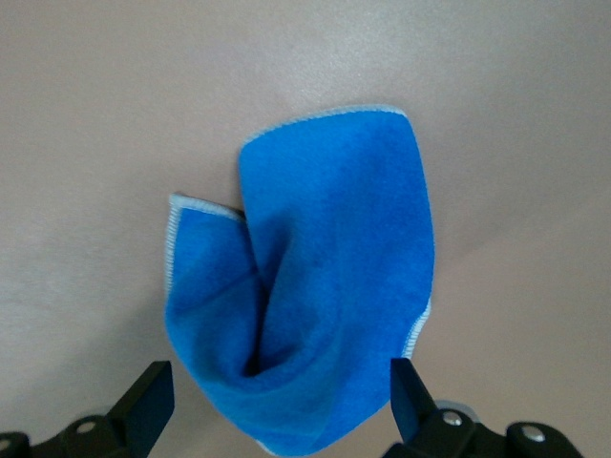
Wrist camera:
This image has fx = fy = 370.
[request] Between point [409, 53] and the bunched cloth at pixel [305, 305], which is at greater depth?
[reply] Point [409, 53]
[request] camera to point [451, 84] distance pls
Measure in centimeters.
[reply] Approximately 20.0 centimeters
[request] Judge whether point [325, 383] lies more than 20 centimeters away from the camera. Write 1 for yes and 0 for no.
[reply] 0
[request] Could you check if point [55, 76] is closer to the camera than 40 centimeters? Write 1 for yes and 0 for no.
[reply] 1
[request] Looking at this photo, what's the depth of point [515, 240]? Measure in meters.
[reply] Approximately 0.224 meters
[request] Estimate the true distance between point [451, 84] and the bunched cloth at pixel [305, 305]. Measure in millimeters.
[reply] Approximately 142 millimeters
